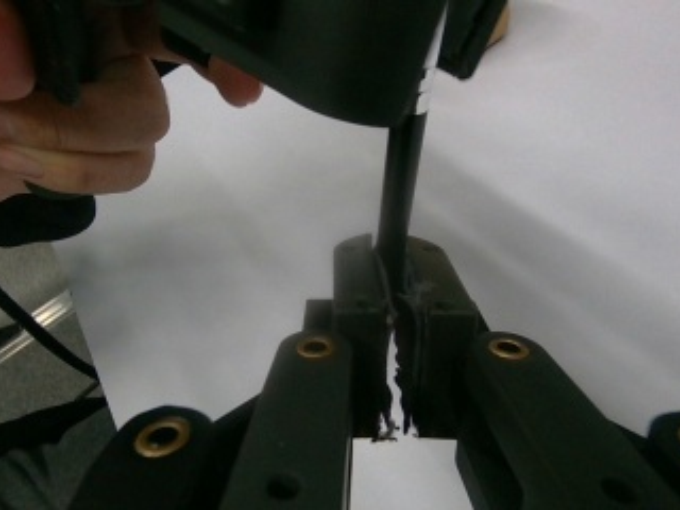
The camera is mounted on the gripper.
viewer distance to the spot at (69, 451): 31.9 cm
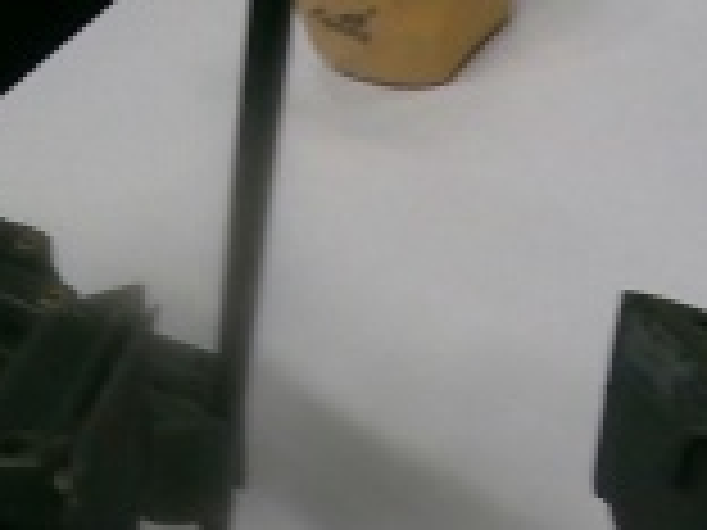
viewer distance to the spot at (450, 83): 39.0 cm
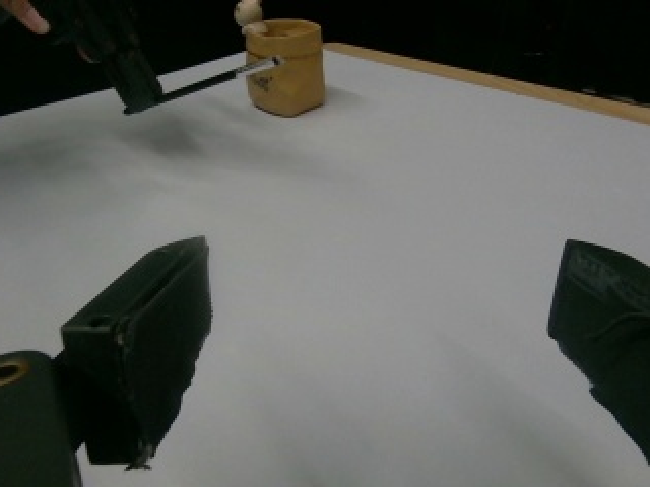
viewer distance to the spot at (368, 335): 21.7 cm
